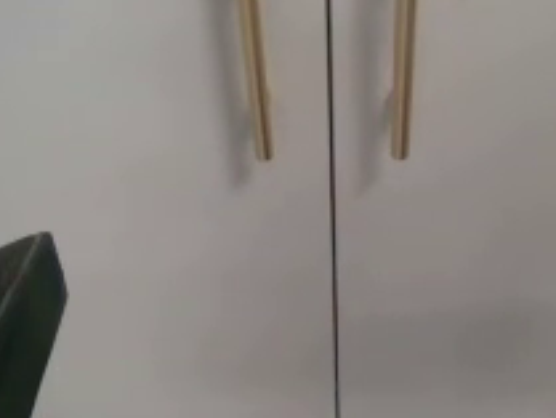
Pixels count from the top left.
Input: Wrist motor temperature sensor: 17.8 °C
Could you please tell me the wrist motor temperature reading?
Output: The wrist motor temperature reading is 17.8 °C.
Input: Which one is deeper in the image, the surface at (x=97, y=254) or the surface at (x=113, y=83)? Answer in JSON.
Output: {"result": "surface at (x=97, y=254)"}
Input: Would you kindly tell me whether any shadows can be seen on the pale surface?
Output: Yes, soft shadows can be seen on the pale surface.
Input: What's the depth to the cabinet doors near (x=315, y=206)? In mm, please. Roughly is fine. Answer in JSON.
Output: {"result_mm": 557}
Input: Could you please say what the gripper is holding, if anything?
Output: Nothing that can be seen
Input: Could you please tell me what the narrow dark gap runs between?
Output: The narrow dark gap runs between the two pale door panels.
